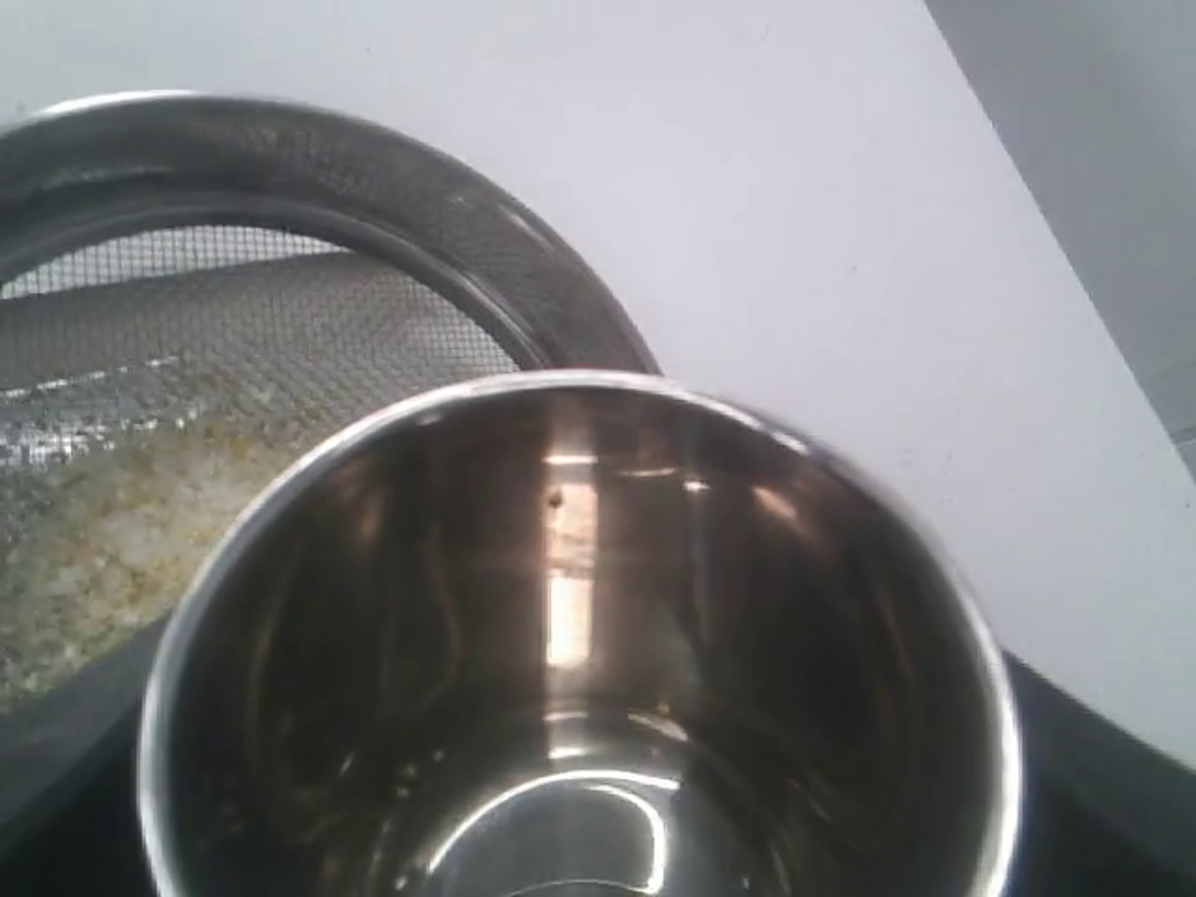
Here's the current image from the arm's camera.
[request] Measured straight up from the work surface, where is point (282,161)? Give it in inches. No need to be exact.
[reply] 2 inches
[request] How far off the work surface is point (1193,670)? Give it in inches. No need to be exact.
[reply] 0 inches
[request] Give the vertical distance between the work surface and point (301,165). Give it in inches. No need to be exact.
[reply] 2 inches
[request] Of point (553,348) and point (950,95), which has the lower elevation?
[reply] point (950,95)
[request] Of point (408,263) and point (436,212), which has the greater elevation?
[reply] point (436,212)
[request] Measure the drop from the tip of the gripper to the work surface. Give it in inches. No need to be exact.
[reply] 6 inches
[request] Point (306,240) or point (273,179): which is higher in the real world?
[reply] point (273,179)
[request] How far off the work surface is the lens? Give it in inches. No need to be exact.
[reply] 10 inches
